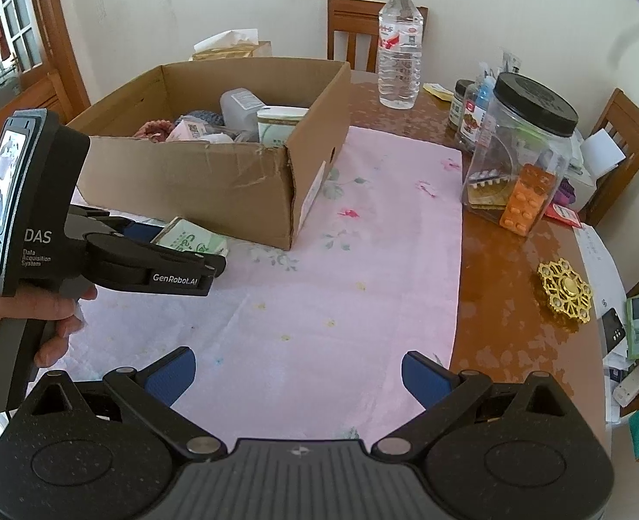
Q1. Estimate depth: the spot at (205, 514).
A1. 3.5 cm.

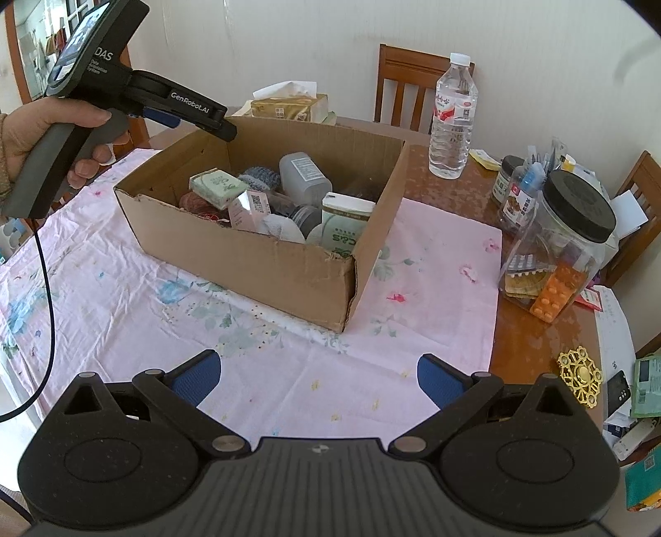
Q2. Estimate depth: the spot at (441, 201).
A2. 44.3 cm.

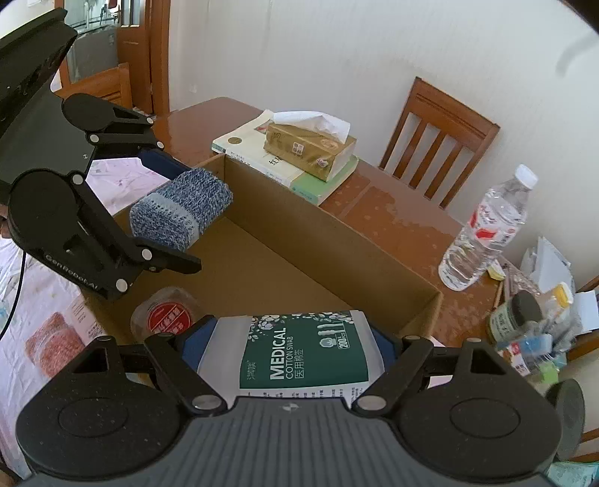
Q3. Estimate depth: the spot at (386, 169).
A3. 119.4 cm.

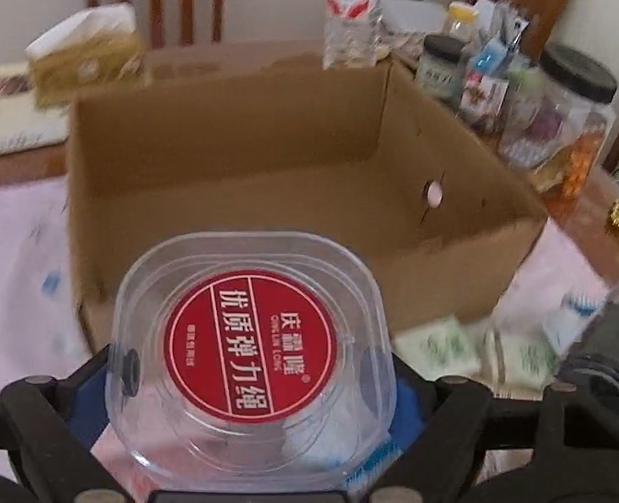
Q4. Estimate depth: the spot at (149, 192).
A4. 43.3 cm.

